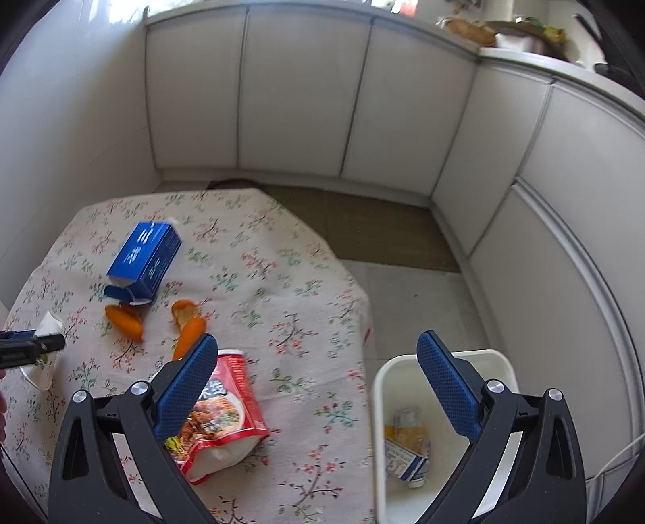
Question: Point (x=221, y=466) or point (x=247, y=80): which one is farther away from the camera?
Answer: Point (x=247, y=80)

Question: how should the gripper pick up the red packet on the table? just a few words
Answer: gently pinch it, it's flexible packaging

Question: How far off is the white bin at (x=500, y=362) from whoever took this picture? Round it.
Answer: ~26 centimetres

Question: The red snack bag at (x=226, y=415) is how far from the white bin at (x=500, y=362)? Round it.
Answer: ~35 centimetres

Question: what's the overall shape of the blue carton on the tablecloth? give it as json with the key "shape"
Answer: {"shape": "rectangular box"}

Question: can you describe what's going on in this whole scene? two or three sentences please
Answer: a black gripper with blue textured pads is open in front of a table covered with a floral cloth. on the cloth are a blue box, a red and white packet, some orange objects and a small white item, and a white bin with packaging in it sits beside the table. pale kitchen cabinets and a counter run around the background.

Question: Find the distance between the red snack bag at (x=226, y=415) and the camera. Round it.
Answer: ~15 centimetres

